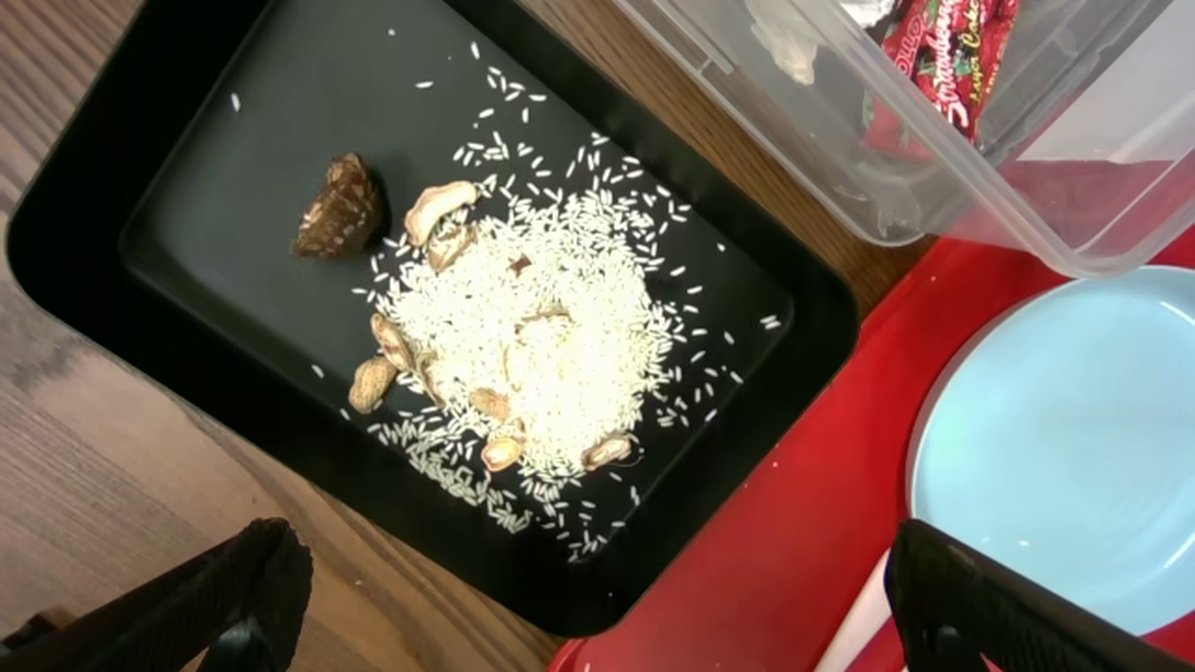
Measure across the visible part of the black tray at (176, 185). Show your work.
Physical size ≈ 27.3 cm
Opposite edges: (117, 51), (756, 462)
Apparent size = sqrt((756 - 117)^2 + (462 - 51)^2) = 760 px
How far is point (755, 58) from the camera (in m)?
0.237
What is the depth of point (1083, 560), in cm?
30.3
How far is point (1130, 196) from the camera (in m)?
0.180
